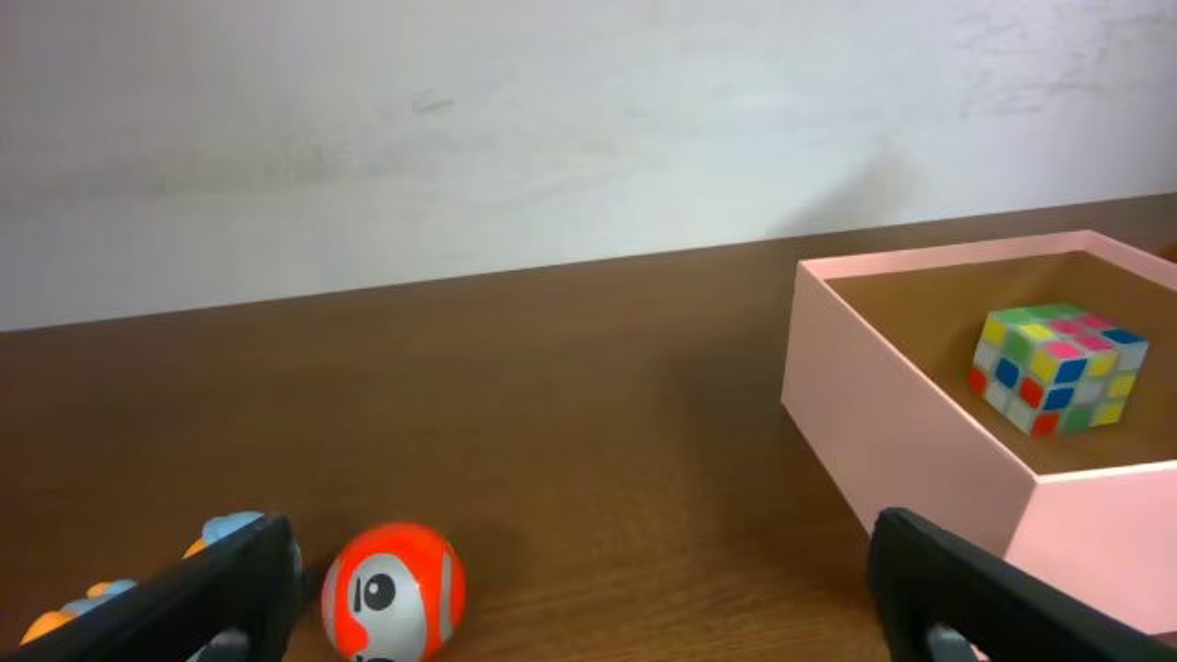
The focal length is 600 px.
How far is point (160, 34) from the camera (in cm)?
48.8
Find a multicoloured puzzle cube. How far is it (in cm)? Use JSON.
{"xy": [1056, 359], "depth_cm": 31.8}
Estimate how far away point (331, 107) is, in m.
0.533
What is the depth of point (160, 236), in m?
0.562
